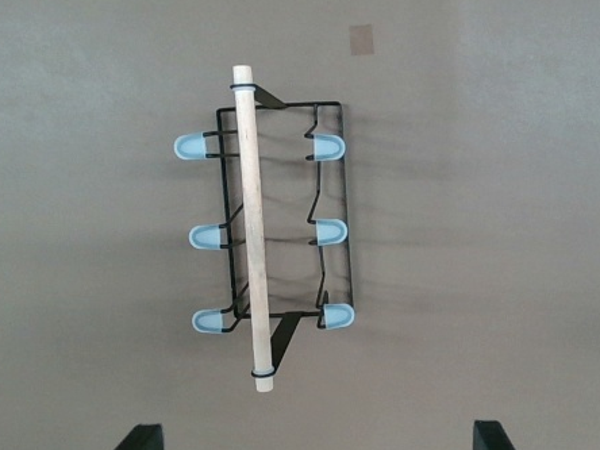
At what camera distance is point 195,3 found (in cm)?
55.8

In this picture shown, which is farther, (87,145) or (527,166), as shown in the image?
(87,145)

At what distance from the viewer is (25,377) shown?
0.643 meters

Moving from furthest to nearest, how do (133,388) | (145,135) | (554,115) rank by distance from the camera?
(133,388) > (145,135) > (554,115)

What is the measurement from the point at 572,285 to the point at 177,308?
1.444ft

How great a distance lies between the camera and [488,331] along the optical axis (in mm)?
563

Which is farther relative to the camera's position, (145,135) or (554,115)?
(145,135)

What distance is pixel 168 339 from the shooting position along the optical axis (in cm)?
61.4

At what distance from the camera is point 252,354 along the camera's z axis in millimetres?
603

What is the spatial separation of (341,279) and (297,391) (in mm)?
142

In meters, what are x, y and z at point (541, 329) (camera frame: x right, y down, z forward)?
(0.268, 0.116, 0.555)

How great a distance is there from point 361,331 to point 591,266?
262mm

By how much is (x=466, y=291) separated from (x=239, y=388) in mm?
282

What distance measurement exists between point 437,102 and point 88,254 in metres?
0.419

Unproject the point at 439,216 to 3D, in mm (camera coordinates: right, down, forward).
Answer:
(151, -9, 554)

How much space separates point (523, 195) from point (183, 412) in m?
0.459

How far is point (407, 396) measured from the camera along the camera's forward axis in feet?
1.922

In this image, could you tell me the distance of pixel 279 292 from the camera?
0.589m

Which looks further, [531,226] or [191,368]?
[191,368]

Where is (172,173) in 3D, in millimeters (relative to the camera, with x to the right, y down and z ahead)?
(-137, -55, 587)

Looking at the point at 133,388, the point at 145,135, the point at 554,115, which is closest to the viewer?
the point at 554,115

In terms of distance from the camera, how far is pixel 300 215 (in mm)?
575

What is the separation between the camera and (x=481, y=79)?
0.528 meters
